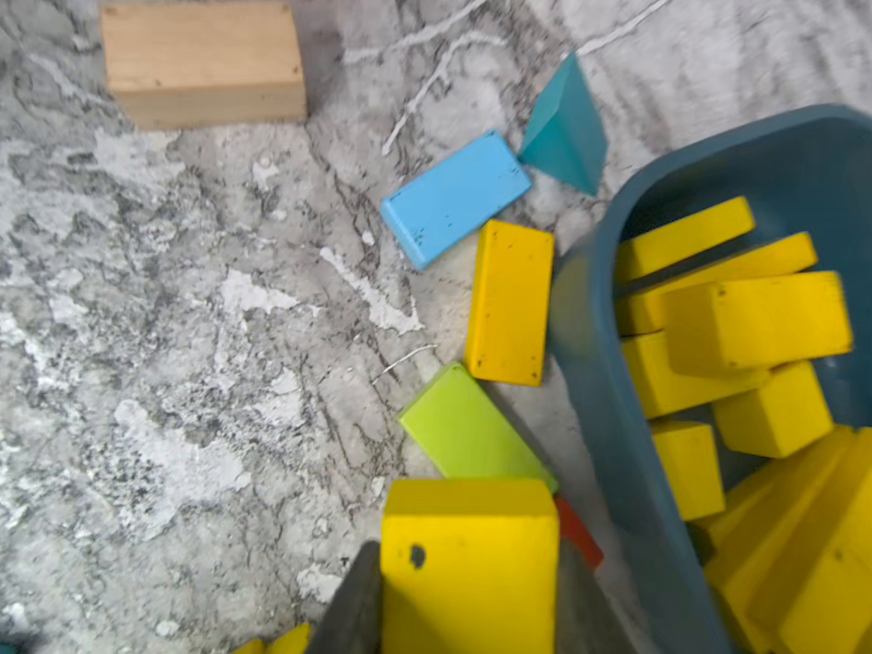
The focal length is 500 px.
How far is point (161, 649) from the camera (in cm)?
16.4
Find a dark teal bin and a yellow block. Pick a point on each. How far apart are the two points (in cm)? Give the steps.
Dark teal bin: pixel (828, 178), depth ≈ 22.2 cm
Yellow block: pixel (514, 250), depth ≈ 20.6 cm
Gap in the image plane ≈ 14.4 cm
Depth gap = 22.2 − 20.6 = 1.6 cm
Straight-line distance = √(gap in the image plane² + depth gap²) = √(14.4² + 1.6²) = 14.5 cm
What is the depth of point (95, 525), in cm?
16.4
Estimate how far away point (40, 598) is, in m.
0.157
